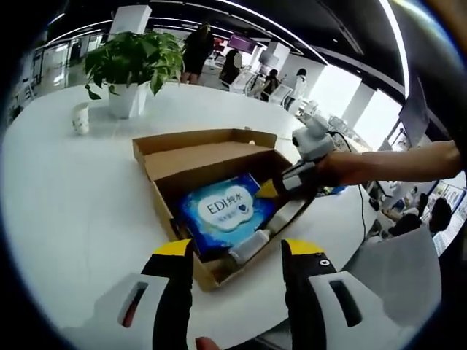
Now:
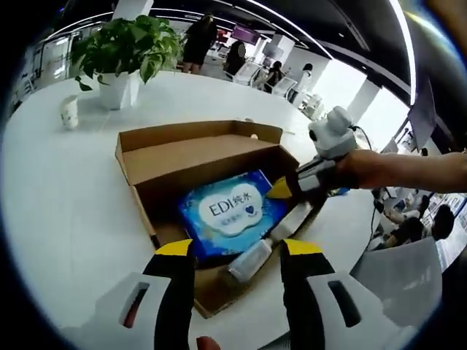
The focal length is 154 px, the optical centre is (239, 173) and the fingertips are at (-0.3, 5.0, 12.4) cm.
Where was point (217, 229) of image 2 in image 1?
[215, 225]
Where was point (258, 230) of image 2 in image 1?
[251, 225]
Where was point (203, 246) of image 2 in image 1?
[205, 239]
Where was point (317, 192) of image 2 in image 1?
[300, 190]
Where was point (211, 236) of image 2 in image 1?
[211, 231]
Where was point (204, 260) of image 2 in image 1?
[206, 251]
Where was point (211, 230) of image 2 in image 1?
[210, 226]
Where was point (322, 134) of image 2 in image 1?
[303, 140]
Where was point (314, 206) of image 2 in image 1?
[304, 203]
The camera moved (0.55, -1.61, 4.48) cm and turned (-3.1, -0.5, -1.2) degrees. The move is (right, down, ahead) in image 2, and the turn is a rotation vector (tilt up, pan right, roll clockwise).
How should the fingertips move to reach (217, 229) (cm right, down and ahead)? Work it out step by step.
Same point in image 1: (215, 225)
Lens distortion: too large to triangulate
Depth by eye ≈ 20.0 cm
Right of the camera ≈ -3.0 cm
Down from the camera ≈ 7.7 cm
From the fingertips = (right, down, depth) - fingertips = (-3.0, 7.7, 20.0) - (-0.3, 5.0, 12.4) = (-2.7, 2.7, 7.6) cm
Would closing now pinch that exact spot? no
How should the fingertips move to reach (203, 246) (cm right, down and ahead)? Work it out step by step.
Same point in image 1: (205, 239)
Lens distortion: too large to triangulate
Depth by eye ≈ 17.8 cm
Right of the camera ≈ -4.5 cm
Down from the camera ≈ 9.4 cm
From the fingertips = (right, down, depth) - fingertips = (-4.5, 9.4, 17.8) - (-0.3, 5.0, 12.4) = (-4.2, 4.4, 5.4) cm
Would closing now pinch that exact spot? no
